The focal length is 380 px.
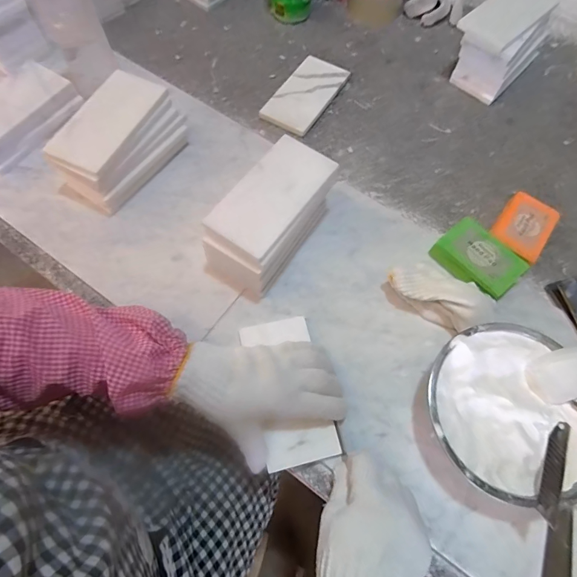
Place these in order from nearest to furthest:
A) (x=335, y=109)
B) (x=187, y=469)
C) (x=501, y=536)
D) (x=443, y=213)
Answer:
(x=501, y=536), (x=187, y=469), (x=443, y=213), (x=335, y=109)

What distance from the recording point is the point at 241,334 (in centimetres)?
42.4

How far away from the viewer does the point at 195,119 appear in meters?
0.55

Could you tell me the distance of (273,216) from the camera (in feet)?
1.30

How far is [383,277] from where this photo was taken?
0.46 m

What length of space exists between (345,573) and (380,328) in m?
0.24

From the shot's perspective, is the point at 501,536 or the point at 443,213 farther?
the point at 443,213

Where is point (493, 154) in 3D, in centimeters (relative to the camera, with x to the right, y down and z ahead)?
(30.2, -19.7, 56.8)

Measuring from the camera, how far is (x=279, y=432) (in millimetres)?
372

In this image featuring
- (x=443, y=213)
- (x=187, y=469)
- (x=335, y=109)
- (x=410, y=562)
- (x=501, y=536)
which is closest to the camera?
(x=410, y=562)

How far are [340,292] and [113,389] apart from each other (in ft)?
0.86

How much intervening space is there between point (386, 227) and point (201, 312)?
0.26 m

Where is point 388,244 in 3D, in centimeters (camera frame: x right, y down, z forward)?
(12.6, -5.5, 48.4)

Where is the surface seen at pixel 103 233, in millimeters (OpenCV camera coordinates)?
(-228, -67, 470)

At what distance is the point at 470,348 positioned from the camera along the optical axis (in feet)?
1.25

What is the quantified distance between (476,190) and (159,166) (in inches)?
17.13

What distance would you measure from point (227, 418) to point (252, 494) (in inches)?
6.16

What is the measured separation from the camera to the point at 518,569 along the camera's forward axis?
1.137 feet

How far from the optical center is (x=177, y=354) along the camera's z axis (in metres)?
0.33

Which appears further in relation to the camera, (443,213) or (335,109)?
(335,109)

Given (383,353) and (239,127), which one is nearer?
(383,353)

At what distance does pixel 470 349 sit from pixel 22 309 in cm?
40.3

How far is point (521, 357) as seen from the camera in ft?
1.26
